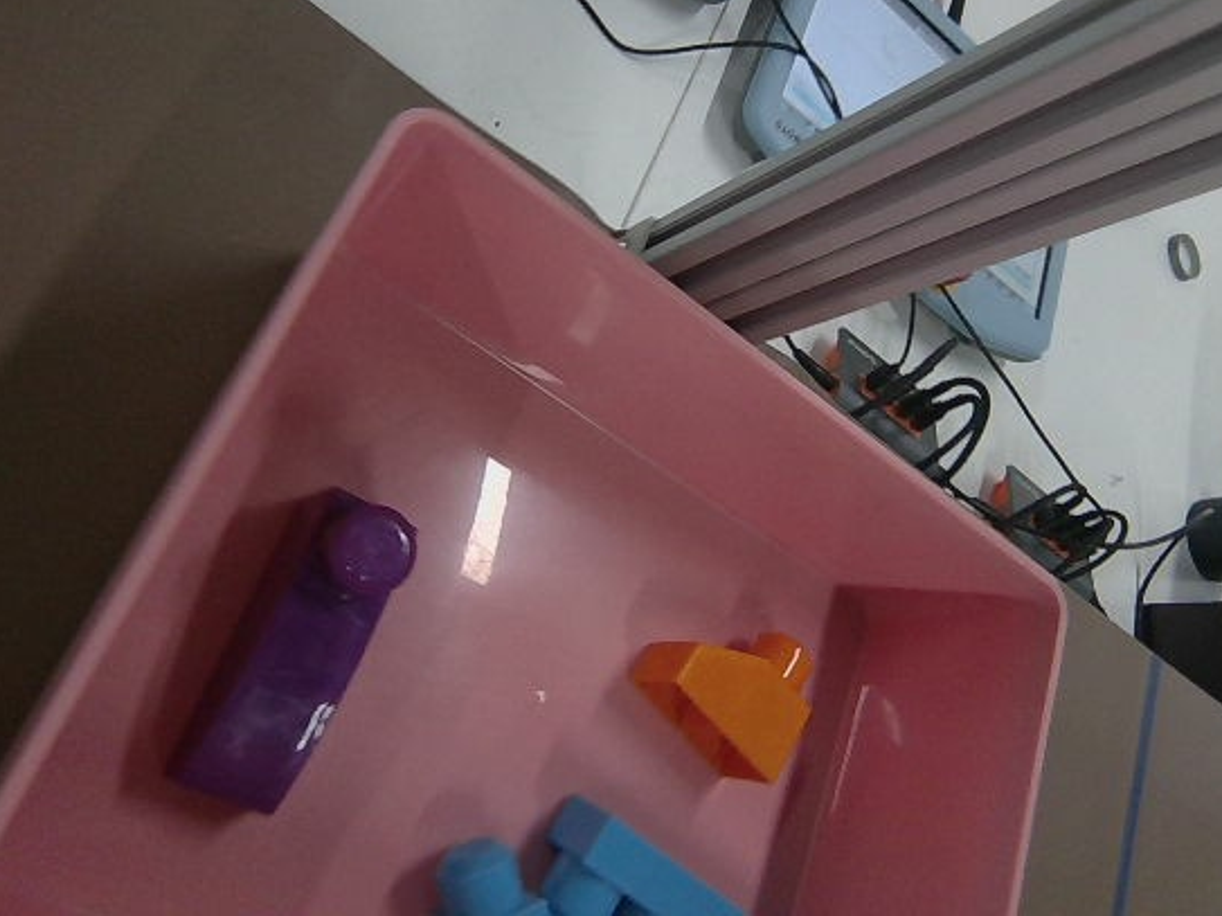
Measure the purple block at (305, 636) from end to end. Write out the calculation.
Real span: about 9.4 cm
Endpoints: (227, 799), (369, 505)
Apparent span = sqrt((369 - 227)^2 + (799 - 505)^2) = 326 px
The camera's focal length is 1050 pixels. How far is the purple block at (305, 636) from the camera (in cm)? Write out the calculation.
Depth = focal length * real span / apparent span = 1050 * 9.4 / 326 = 30.3 cm
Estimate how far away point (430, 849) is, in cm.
35.8
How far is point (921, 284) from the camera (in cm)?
37.2
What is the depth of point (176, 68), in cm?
36.2
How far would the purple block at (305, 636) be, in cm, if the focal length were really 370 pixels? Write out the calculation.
Depth = focal length * real span / apparent span = 370 * 9.4 / 326 = 10.7 cm
